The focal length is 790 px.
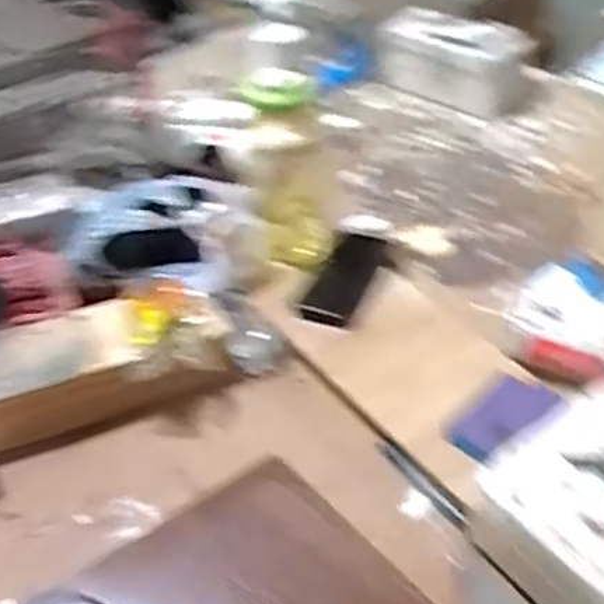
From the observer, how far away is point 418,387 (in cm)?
85.3

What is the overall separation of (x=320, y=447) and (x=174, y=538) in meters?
0.23

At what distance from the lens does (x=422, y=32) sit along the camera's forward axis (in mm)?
1386

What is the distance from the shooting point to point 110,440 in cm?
87.6

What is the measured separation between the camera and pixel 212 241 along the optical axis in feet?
3.38

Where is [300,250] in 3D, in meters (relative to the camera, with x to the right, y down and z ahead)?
(-0.001, -0.069, 1.070)

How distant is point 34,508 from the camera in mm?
808

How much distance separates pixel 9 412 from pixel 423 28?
3.133 feet

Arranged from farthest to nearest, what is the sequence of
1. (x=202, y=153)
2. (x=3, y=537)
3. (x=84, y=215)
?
(x=202, y=153) → (x=84, y=215) → (x=3, y=537)

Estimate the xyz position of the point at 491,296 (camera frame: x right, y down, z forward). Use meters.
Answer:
(0.246, -0.007, 1.018)

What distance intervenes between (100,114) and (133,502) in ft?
2.39

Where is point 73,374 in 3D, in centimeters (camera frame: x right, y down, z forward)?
(-24.2, 7.8, 84.9)

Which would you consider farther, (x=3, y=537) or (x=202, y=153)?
(x=202, y=153)

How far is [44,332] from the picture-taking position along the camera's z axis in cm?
89.1

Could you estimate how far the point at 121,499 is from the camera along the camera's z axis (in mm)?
811

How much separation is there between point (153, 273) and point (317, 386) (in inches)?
9.42

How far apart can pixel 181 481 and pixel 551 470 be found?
14.59 inches

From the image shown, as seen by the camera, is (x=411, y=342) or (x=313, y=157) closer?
(x=411, y=342)

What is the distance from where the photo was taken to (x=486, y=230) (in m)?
1.13

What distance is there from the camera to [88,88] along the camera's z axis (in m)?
1.42

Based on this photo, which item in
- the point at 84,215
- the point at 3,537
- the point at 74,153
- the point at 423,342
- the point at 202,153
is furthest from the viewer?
the point at 74,153

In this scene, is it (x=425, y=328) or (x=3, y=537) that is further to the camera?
(x=425, y=328)

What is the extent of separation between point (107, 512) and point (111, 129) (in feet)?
2.34
